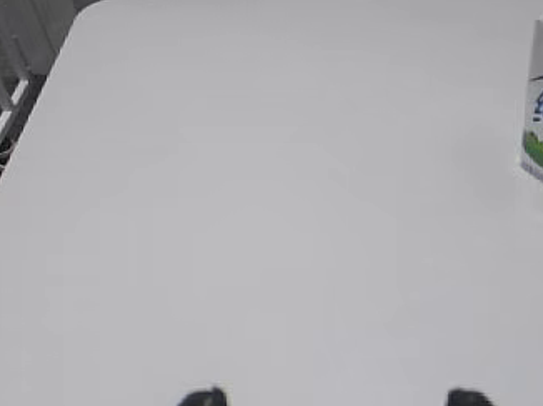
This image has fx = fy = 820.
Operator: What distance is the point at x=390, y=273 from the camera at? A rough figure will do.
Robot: Approximately 49 centimeters.
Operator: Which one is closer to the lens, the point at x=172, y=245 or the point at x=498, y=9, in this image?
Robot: Closer: the point at x=172, y=245
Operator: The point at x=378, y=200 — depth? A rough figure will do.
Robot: 54 centimeters from the camera.
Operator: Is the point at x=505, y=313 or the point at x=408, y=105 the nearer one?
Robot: The point at x=505, y=313 is the nearer one.
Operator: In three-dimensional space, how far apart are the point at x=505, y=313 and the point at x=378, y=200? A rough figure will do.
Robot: approx 12 centimeters
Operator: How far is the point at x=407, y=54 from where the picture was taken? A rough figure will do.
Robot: Looks like 66 centimeters.
